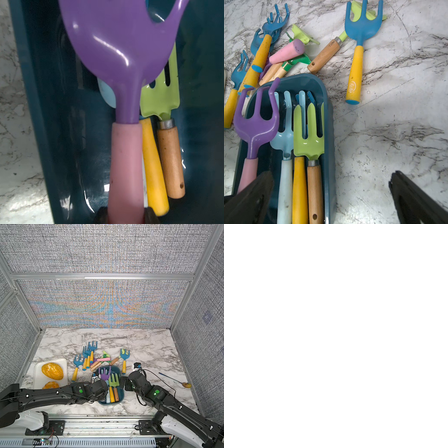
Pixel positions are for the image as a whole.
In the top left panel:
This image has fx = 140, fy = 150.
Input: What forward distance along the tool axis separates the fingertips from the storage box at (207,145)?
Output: Close to 74 millimetres.
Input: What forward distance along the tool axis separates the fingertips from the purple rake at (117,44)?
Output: Close to 18 millimetres.
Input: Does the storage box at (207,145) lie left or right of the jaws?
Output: For the storage box at (207,145), it's right.
